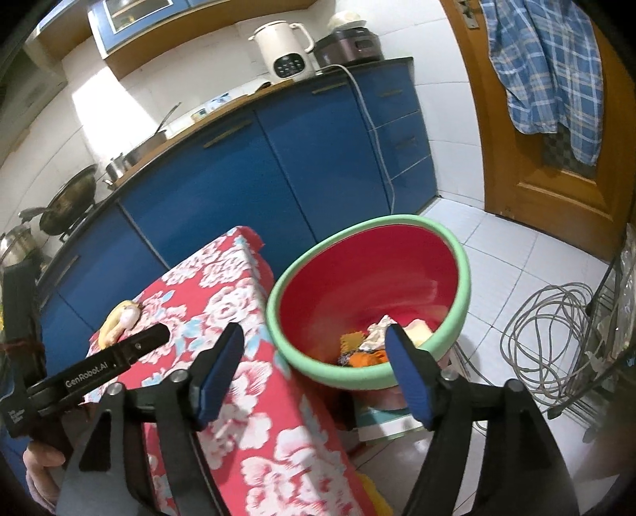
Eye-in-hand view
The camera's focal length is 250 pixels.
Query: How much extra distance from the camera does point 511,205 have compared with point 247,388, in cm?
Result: 60.4
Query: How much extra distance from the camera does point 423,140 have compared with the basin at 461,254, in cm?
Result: 77.1
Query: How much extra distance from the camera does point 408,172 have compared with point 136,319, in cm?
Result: 62.7
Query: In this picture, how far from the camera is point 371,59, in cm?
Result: 80.4
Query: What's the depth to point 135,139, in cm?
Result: 77.6
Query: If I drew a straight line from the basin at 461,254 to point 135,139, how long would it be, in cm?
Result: 125.1
